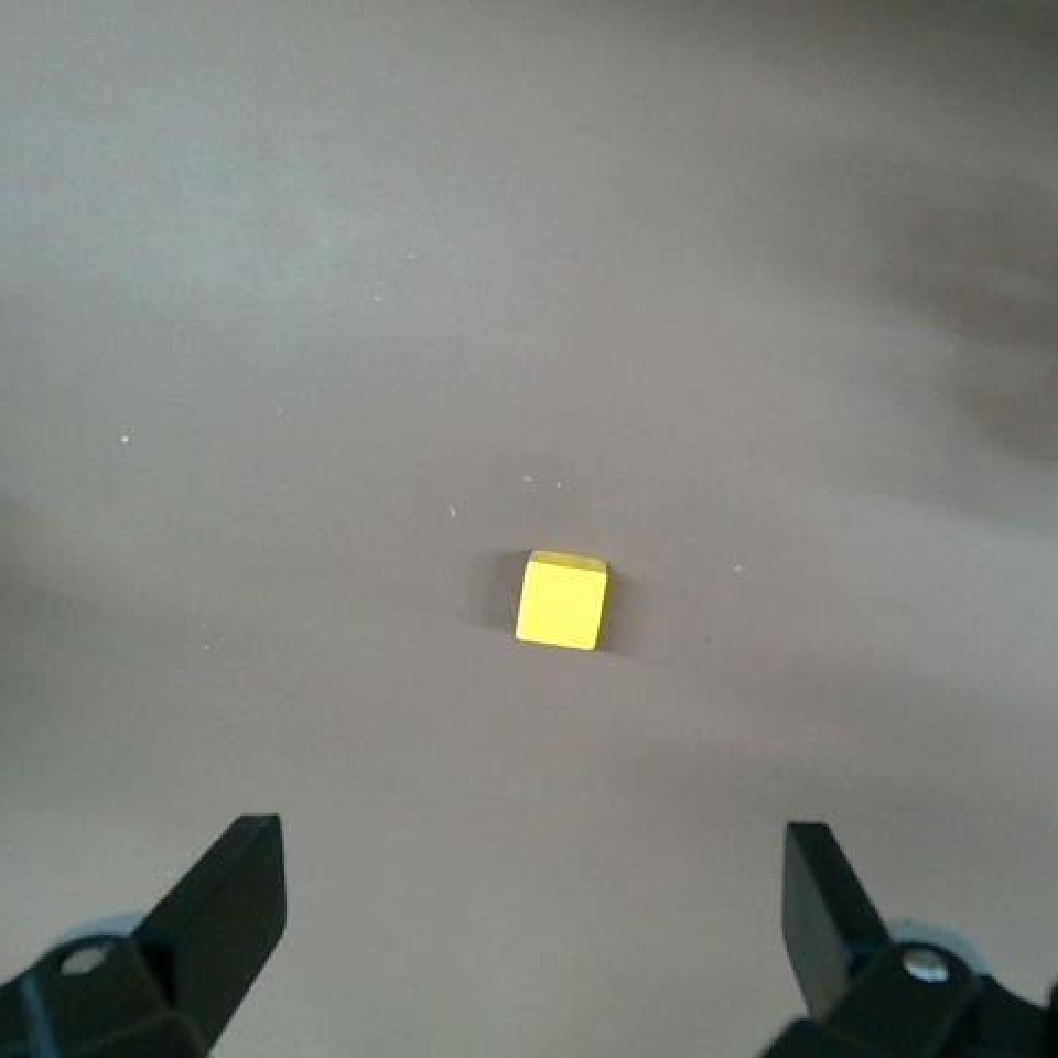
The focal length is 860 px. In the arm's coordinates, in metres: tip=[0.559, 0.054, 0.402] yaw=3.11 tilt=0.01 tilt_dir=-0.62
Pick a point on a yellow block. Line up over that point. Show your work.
Yellow block: at (565, 585)
Going straight down, the gripper lands at: (581, 562)
Error right in the image ≈ -0.010 m
Error up in the image ≈ -0.011 m
Image right, in the arm's axes = (cos(yaw), sin(yaw)) = (cos(3.11), sin(3.11)) = (-1.000, 0.032)
Image up, in the arm's axes = (-sin(yaw), cos(yaw)) = (-0.032, -1.000)
Move = error right × image right + error up × image up = -0.010 × (-1.000, 0.032) + (-0.011) × (-0.032, -1.000) = (0.010, 0.011) m
Goal = tip + move = (0.559, 0.054) + (0.010, 0.011) = (0.569, 0.065) m
Distance to move = √(0.010² + 0.011²) = 0.015 m
Lined up to begin with (within 0.02 m)? 0.015 < 0.02, so yes
